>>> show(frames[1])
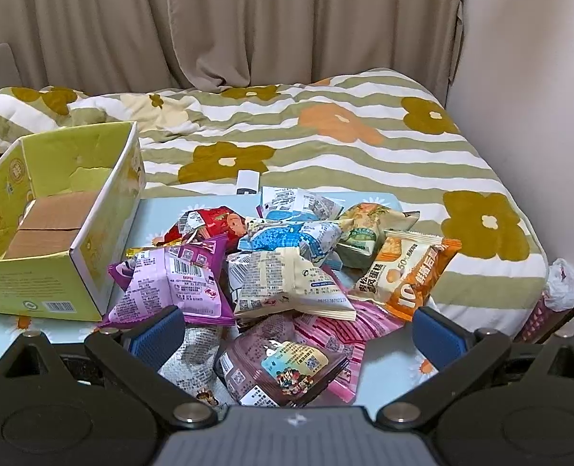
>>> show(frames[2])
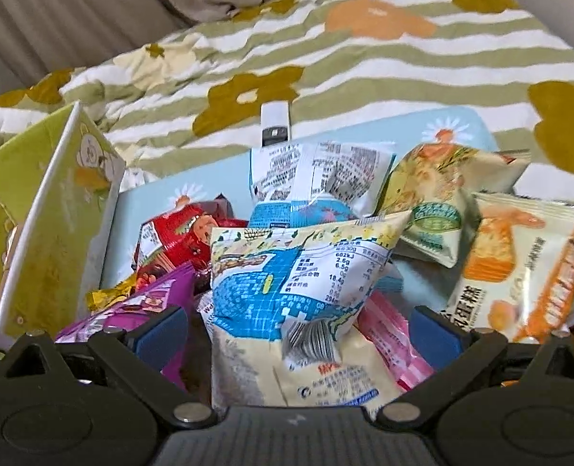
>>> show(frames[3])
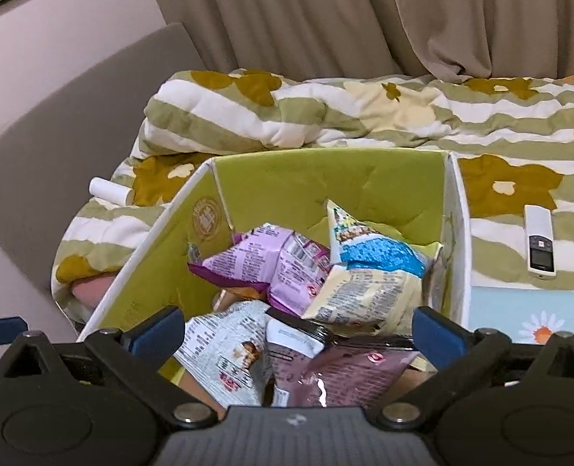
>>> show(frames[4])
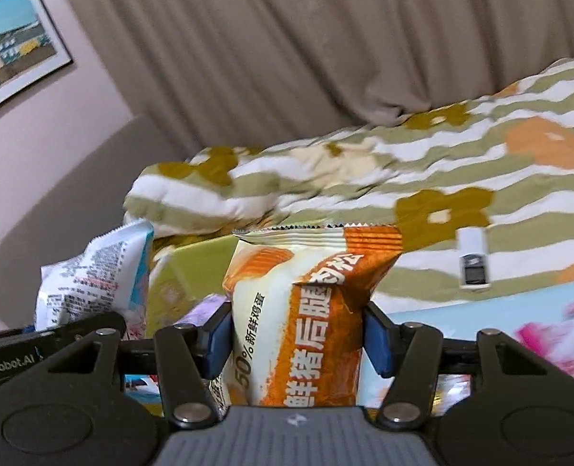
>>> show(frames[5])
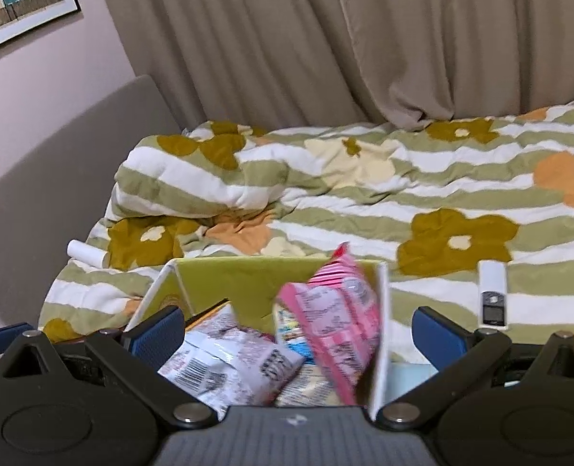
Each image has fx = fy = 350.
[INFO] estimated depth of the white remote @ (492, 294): 563 millimeters
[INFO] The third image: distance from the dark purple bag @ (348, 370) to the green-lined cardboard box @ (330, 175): 192 millimeters
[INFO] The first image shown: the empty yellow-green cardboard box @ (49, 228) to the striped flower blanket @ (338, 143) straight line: 764 millimeters
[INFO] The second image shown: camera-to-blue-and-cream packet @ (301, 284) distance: 145 millimeters
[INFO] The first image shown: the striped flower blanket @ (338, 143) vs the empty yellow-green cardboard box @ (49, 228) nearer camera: the empty yellow-green cardboard box
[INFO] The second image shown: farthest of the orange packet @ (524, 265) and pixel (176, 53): pixel (176, 53)
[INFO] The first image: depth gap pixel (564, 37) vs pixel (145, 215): 115 millimeters
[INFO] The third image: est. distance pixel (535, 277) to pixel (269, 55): 1299 millimeters
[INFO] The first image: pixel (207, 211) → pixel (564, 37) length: 1055 millimeters
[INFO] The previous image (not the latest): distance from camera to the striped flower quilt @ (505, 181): 702 millimeters
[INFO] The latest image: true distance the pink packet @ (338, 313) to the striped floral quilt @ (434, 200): 666 millimeters
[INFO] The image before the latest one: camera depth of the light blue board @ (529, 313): 317 millimeters
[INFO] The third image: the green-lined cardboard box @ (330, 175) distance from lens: 337 millimeters
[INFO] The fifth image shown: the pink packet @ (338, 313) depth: 264 millimeters
